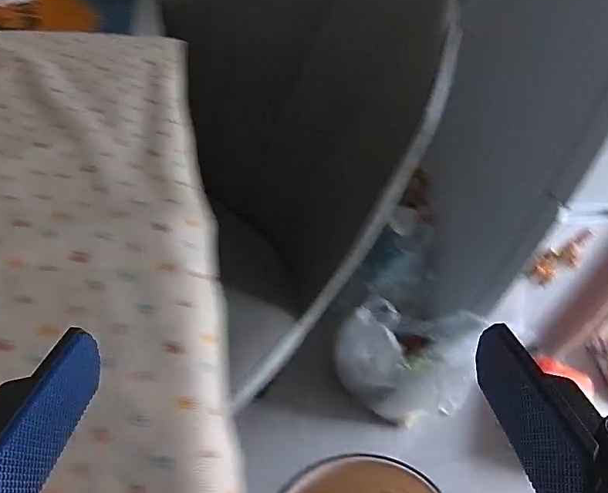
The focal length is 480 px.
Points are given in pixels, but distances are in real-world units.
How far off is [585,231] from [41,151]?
1040mm

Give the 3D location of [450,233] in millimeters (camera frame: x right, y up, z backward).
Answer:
(363, 29, -1141)

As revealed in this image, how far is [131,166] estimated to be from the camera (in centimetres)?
32.9

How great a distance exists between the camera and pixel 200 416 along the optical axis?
0.698ft

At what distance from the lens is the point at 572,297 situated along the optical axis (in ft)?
3.858

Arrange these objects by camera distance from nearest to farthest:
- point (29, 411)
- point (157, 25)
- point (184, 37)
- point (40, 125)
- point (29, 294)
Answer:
point (29, 411)
point (29, 294)
point (40, 125)
point (157, 25)
point (184, 37)

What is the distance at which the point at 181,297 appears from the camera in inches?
10.21

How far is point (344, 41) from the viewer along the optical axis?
0.624 meters

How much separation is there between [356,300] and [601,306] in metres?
0.718

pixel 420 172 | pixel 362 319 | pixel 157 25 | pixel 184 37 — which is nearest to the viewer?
pixel 157 25

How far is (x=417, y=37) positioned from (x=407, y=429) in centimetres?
88.3

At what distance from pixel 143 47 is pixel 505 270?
0.858 m

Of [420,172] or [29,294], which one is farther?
[420,172]

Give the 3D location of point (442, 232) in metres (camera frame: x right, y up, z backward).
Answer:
(0.351, 0.032, -1.170)

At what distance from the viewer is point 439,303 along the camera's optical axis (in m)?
1.178

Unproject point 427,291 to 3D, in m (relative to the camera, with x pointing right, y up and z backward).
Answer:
(0.313, -0.118, -1.181)

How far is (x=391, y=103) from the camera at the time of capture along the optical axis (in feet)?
1.856

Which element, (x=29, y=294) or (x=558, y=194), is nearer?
(x=29, y=294)

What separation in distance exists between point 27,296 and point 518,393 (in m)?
0.234

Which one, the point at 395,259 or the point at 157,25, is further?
the point at 395,259

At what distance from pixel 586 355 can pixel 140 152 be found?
61.71 inches

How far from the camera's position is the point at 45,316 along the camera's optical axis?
22.0 cm

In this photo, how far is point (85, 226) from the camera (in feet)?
0.889
